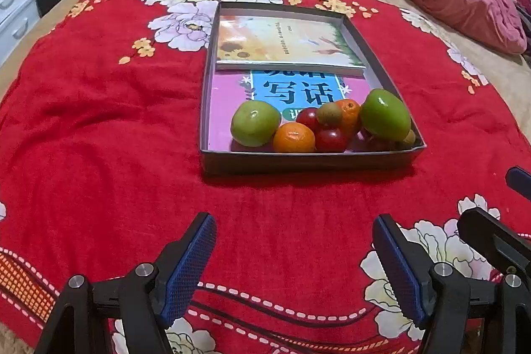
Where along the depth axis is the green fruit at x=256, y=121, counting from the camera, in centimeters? That's 22.1 cm.
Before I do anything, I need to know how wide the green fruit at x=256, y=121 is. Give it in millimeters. 39 mm, roughly.
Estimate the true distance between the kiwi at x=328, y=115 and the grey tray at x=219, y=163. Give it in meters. 0.108 m or so.
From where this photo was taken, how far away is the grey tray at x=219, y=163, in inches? 8.3 in or so.
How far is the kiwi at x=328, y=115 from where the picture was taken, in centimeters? I'd estimate 23.9 cm.
